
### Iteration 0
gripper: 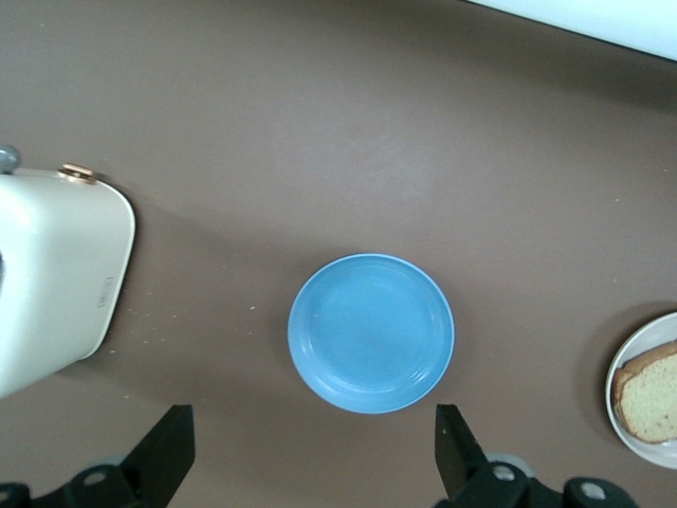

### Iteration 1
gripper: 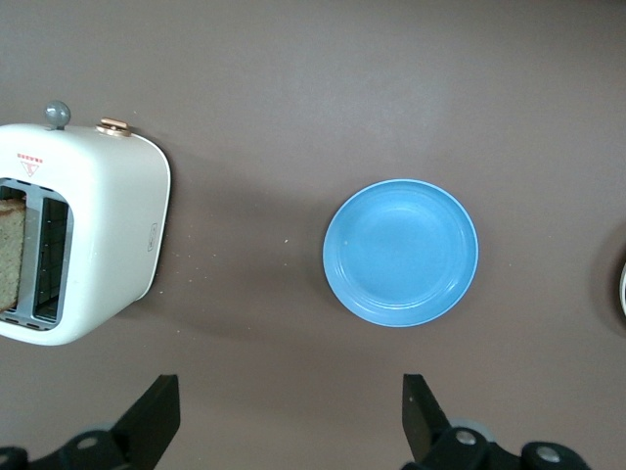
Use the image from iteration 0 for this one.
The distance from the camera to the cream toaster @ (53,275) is 0.38 metres.
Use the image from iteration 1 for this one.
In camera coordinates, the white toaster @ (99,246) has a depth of 0.37 metres.

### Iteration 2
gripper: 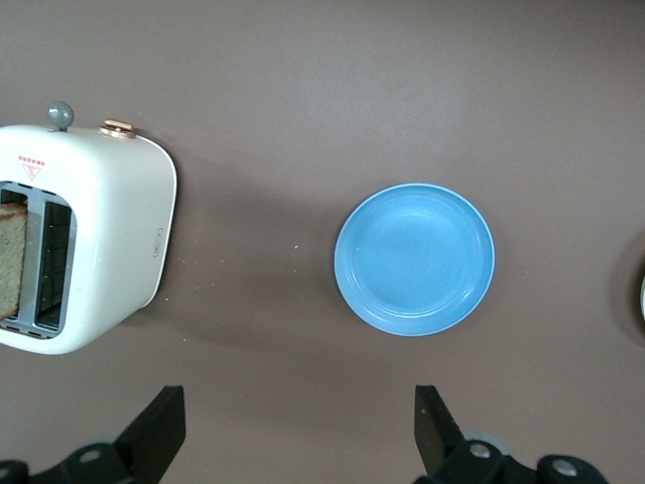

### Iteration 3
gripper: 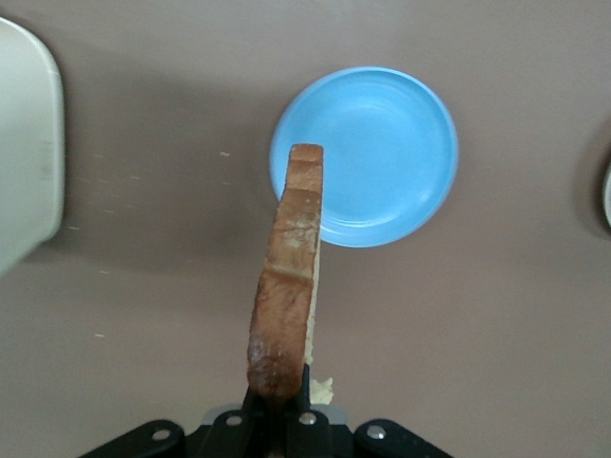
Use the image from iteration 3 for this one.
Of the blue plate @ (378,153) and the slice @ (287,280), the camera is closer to the slice.
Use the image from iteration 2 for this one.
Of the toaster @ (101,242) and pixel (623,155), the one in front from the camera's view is the toaster @ (101,242).

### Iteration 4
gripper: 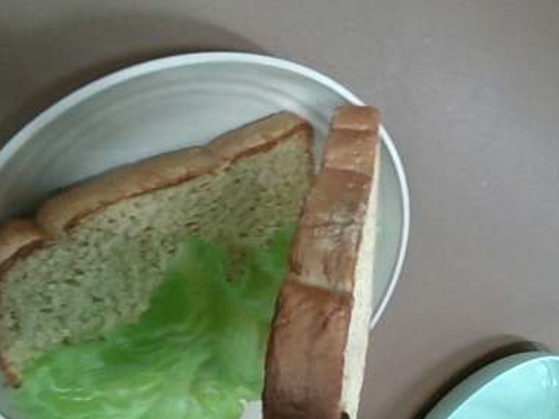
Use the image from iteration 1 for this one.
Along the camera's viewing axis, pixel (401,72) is 0.46 metres out.
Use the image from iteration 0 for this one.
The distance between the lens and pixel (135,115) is 0.50 metres.

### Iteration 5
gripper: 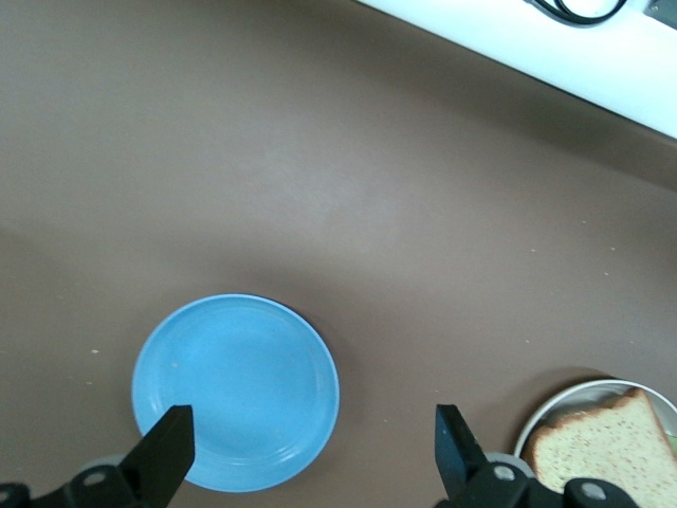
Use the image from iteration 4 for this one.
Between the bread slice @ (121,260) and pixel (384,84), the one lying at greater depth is pixel (384,84).
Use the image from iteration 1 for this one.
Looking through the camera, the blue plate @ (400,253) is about 0.51 metres away.
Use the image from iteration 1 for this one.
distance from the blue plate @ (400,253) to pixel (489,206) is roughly 0.13 metres
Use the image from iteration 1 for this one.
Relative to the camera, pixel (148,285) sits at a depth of 0.52 metres.
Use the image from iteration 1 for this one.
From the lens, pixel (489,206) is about 0.49 metres away.
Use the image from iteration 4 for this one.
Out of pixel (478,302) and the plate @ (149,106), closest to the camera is the plate @ (149,106).
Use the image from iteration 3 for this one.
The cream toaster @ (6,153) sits 0.33 metres from the camera.
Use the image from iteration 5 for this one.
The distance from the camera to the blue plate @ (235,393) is 0.42 metres.
